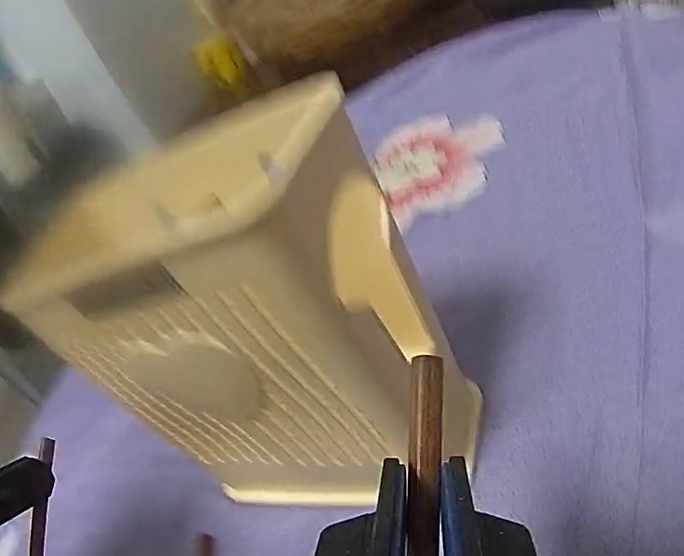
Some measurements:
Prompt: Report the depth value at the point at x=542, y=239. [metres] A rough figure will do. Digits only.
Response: 0.31

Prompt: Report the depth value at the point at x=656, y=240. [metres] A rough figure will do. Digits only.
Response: 0.26

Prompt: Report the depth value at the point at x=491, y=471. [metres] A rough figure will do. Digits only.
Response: 0.22

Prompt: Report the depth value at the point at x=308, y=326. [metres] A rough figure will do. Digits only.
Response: 0.15

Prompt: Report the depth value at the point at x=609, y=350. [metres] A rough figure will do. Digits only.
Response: 0.23

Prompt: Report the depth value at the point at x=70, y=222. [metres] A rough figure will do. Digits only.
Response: 0.23

